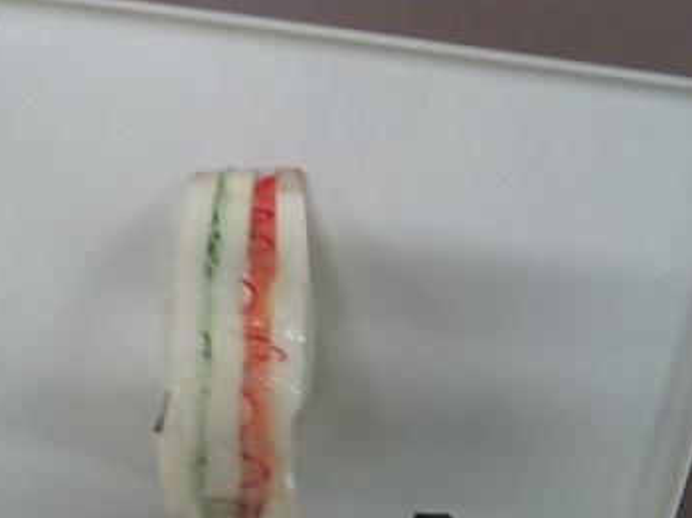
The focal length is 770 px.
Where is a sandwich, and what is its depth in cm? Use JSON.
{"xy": [244, 356], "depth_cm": 28.6}
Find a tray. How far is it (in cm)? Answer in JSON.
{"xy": [538, 267], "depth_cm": 32.9}
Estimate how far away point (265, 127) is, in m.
0.32
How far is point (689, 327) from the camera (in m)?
0.33
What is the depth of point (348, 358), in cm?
34.2
